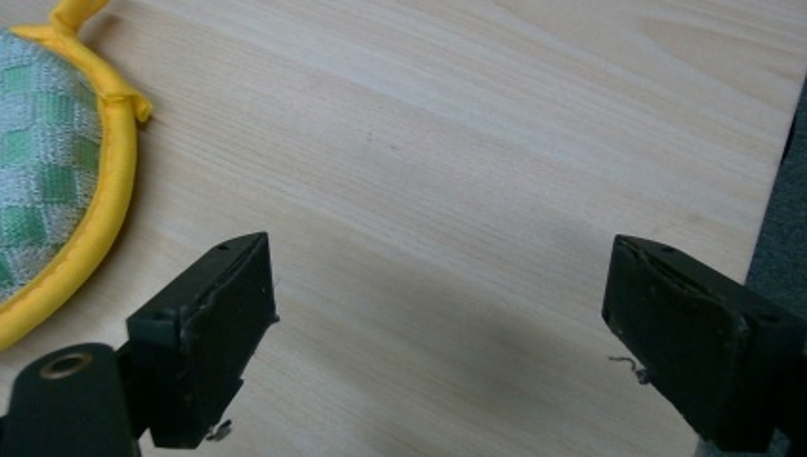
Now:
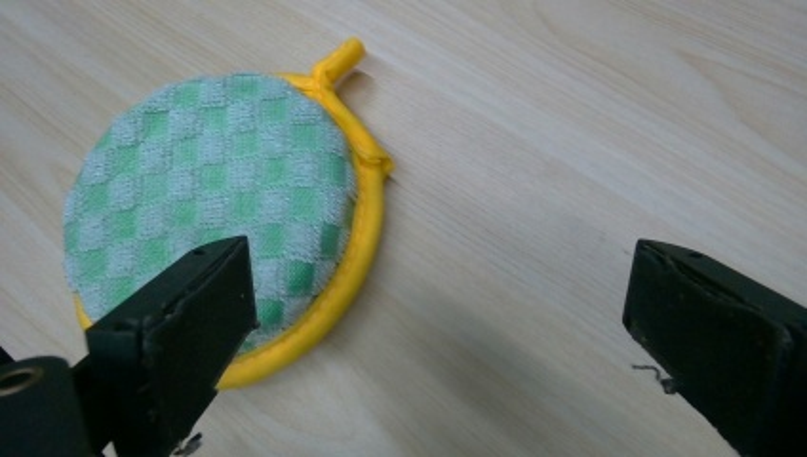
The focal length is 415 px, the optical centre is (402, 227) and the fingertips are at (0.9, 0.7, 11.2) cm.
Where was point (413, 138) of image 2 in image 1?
[177, 75]
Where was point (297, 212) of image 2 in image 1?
[12, 157]
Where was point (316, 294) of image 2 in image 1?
[57, 241]
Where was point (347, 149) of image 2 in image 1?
[79, 89]
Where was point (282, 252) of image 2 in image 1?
out of view
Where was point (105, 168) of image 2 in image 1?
out of view
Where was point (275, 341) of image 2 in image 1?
[13, 298]
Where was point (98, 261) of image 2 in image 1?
out of view
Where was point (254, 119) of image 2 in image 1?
out of view
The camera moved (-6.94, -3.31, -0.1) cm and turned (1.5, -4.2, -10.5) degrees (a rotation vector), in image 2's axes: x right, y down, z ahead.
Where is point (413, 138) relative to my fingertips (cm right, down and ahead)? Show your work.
In image 1: (177, 75)
Lens distortion: small
Corrected for the turn = (177, 75) rotated by (-1.5, 4.2, 10.5) degrees = (245, 58)
Shift in x = 245 - 413 = -168 px
Pixels from centre = 245 - 402 = -157 px
Depth = (focal length * move right - pixels from centre * move ahead) / shift = (415 * (-6.94) - (-157) * (-0.1)) / (-168) = (-2880.1 - 15.7) / (-168) = -2895.8 / (-168) = 17.2 cm
Right of the camera = (x - centre x) * depth / focal length = (413 - 402) * 17.2 / 415 = 0.5 cm
Down from the camera = (y - centre y) * depth / focal length = (138 - 227) * 17.2 / 415 = -3.7 cm
From the fingertips = (right, down, depth) - fingertips = (0.5, -3.7, 17.2) - (0.9, 0.7, 11.2) = (-0.4, -4.4, 6.0) cm
Between the fingers? no
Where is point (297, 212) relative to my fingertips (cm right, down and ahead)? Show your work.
In image 1: (12, 157)
Lens distortion: small
Corrected for the turn = (12, 157) rotated by (-1.5, 4.2, 10.5) degrees = (84, 109)
Shift in x = 84 - 297 = -213 px
Pixels from centre = 84 - 402 = -318 px
Depth = (focal length * move right - pixels from centre * move ahead) / shift = (415 * (-6.94) - (-318) * (-0.1)) / (-213) = (-2880.1 - 31.8) / (-213) = -2911.9 / (-213) = 13.7 cm
Right of the camera = (x - centre x) * depth / focal length = (297 - 402) * 13.7 / 415 = -3.5 cm
Down from the camera = (y - centre y) * depth / focal length = (212 - 227) * 13.7 / 415 = -0.5 cm
From the fingertips = (right, down, depth) - fingertips = (-3.5, -0.5, 13.7) - (0.9, 0.7, 11.2) = (-4.4, -1.2, 2.5) cm
Between the fingers? no
